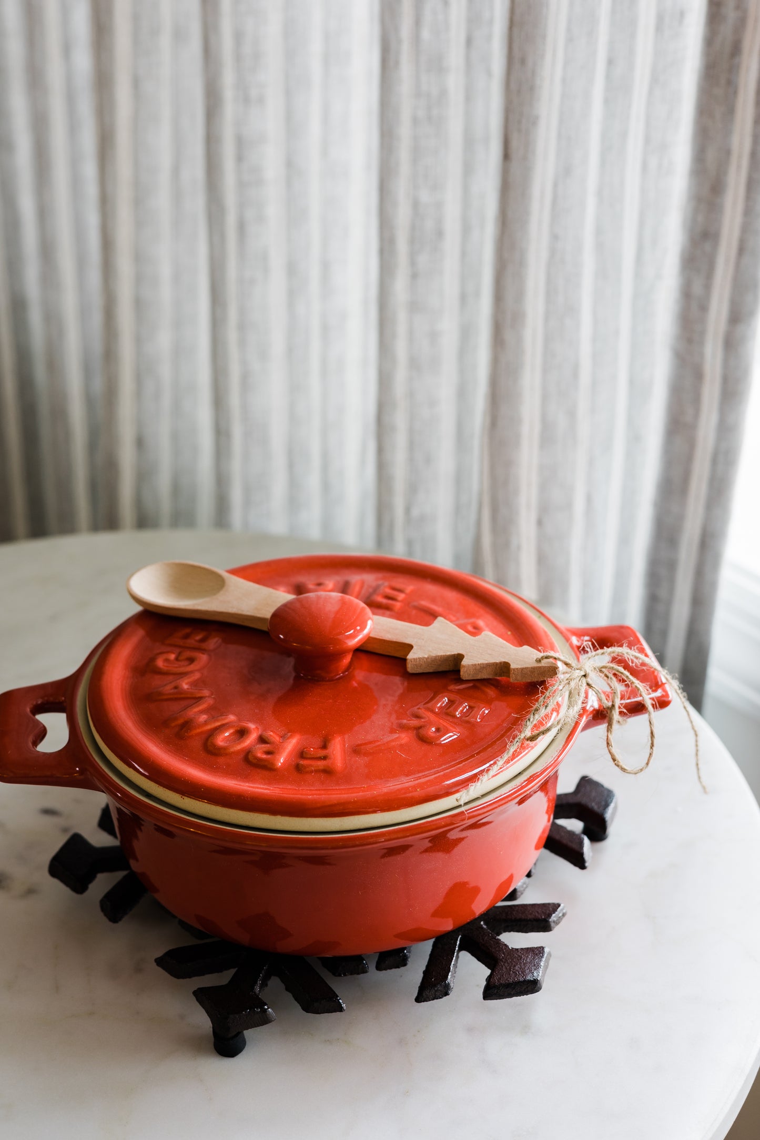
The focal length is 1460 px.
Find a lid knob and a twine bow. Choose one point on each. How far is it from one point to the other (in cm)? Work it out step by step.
Lid knob: at (322, 632), depth ≈ 42.1 cm
Twine bow: at (606, 698), depth ≈ 42.9 cm
Gap across the image ≈ 8.6 cm
Depth gap = 42.9 - 42.1 = 0.8 cm
Distance = sqrt(gap across the image^2 + depth gap^2) = sqrt(8.6^2 + 0.8^2) = 8.6 cm
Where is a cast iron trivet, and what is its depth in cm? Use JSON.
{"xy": [303, 977], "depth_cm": 42.2}
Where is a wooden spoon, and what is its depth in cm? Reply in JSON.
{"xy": [383, 634], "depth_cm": 44.1}
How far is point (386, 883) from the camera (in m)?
0.397
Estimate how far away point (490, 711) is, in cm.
41.7
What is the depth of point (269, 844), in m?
0.379
